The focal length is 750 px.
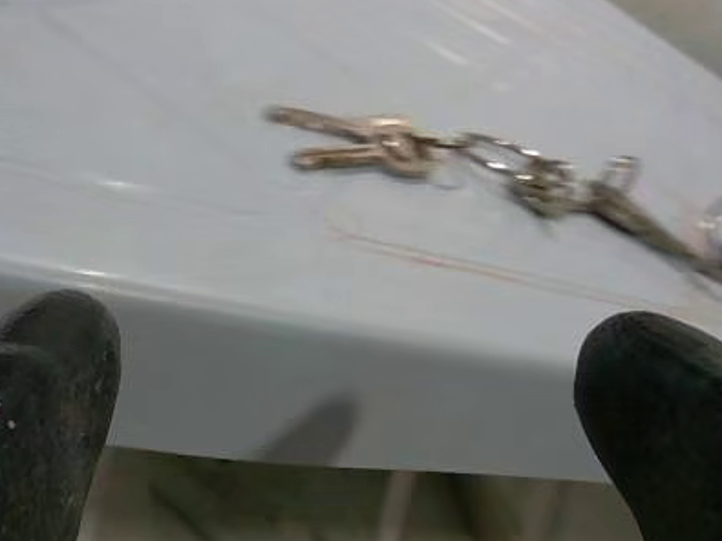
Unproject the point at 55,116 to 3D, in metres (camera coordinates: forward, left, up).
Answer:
(0.189, 0.079, 0.040)

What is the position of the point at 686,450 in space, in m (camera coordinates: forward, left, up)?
(0.081, -0.034, -0.019)

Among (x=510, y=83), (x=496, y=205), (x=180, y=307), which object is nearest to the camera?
(x=180, y=307)

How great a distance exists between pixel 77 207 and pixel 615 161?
0.870 feet

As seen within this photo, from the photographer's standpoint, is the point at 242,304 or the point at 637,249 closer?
the point at 242,304

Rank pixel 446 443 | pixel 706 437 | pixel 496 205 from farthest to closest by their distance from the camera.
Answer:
pixel 496 205
pixel 446 443
pixel 706 437

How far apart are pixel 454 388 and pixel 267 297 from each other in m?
0.05

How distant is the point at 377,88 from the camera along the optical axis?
31.0 cm

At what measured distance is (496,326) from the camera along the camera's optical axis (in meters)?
0.20

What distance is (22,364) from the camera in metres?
0.07

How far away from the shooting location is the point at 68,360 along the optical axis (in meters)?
0.08

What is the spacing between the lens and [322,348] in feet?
0.55

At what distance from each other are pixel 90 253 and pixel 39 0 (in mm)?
144

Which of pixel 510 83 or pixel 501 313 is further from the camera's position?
pixel 510 83

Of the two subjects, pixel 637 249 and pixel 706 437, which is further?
pixel 637 249

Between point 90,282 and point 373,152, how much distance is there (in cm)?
12.7

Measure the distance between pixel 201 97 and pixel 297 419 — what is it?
4.52 inches

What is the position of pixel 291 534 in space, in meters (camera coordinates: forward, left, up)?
(0.981, 0.092, -0.350)

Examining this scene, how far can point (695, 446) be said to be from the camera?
8.0 centimetres

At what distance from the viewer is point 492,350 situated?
7.36 inches

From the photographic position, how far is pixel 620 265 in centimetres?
25.9

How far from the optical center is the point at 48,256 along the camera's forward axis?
14.4 cm
